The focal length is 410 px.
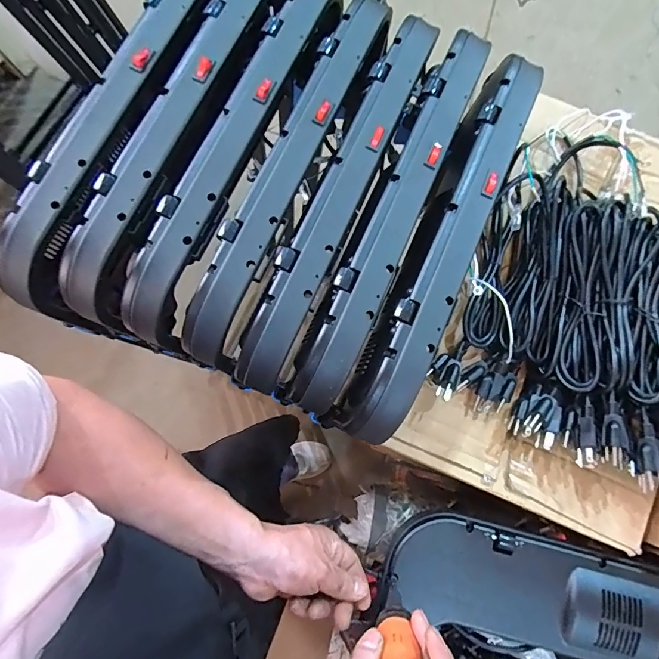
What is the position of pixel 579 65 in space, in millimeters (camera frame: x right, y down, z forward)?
(1017, -1068, 1604)

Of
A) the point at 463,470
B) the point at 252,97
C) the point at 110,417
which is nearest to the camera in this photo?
the point at 110,417

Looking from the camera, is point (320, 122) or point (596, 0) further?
point (596, 0)

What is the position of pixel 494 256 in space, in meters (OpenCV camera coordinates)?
(0.217, -0.095, 0.519)

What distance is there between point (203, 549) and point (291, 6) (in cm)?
57.8

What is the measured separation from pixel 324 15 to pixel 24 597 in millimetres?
570

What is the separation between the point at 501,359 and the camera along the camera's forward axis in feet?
1.64

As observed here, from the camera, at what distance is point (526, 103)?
0.42 metres

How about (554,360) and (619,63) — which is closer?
(554,360)

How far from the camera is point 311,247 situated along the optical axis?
0.40m

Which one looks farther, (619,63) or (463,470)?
(619,63)

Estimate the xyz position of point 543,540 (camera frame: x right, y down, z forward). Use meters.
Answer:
(0.258, 0.254, 0.469)

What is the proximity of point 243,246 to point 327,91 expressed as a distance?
0.20 metres

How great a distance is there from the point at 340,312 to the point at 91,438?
25.4cm

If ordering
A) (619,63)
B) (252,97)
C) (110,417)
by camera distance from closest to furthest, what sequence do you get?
(110,417) < (252,97) < (619,63)

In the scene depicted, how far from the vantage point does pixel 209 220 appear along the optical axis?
421 millimetres

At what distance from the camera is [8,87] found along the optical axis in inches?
66.32

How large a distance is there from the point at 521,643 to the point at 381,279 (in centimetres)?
45.2

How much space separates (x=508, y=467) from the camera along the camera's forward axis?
48.4 cm

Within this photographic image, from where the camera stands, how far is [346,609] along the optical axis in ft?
1.43

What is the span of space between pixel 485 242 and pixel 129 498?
501 millimetres

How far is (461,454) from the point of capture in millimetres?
484

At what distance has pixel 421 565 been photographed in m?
0.47
